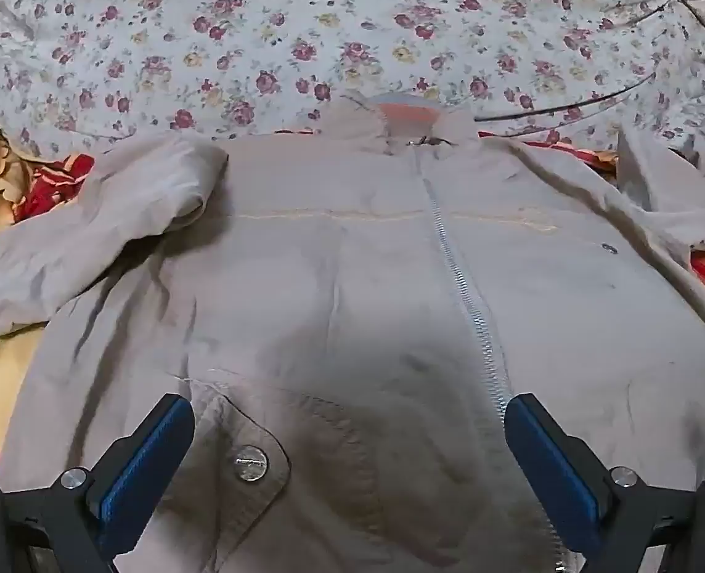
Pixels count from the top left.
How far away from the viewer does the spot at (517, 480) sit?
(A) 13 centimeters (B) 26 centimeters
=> A
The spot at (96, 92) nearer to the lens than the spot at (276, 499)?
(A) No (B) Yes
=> A
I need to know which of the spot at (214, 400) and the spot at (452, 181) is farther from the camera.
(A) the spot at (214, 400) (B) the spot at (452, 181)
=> B
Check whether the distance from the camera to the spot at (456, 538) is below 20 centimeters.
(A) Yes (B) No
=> A
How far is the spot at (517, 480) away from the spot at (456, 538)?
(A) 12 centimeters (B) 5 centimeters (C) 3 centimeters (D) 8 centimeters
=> C
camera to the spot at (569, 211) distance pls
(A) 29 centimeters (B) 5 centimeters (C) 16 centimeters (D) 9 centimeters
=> A
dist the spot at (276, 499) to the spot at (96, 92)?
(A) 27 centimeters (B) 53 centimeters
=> B
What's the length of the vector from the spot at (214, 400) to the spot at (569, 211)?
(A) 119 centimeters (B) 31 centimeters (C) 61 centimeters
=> B
